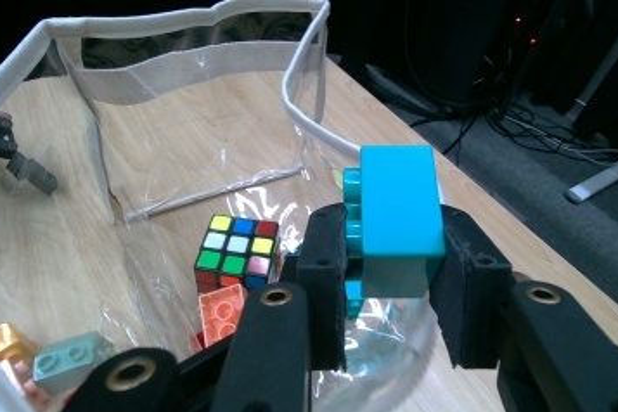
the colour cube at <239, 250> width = 2 in
